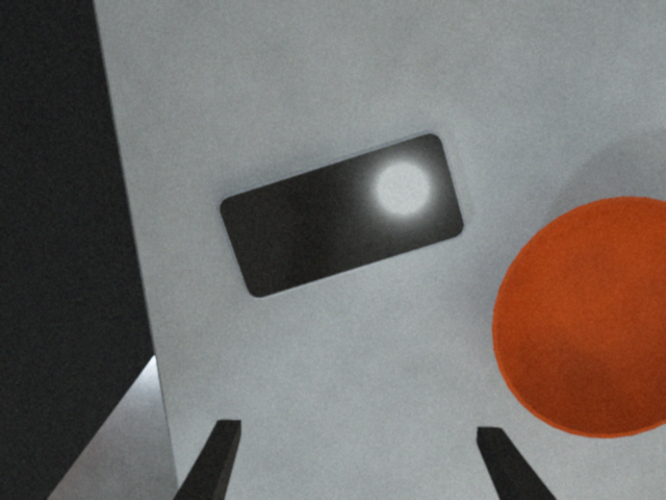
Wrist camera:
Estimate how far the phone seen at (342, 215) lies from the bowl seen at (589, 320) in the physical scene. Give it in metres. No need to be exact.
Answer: 0.18 m or so.
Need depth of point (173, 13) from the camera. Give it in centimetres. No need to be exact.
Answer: Close to 35 cm.
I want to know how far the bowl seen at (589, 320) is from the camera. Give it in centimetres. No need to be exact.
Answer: Close to 39 cm.
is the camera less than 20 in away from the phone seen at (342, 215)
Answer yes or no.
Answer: Yes.
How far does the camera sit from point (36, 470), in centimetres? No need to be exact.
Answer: It's roughly 63 cm from the lens.
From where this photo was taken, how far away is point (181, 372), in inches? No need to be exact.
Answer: Estimated at 16 in.
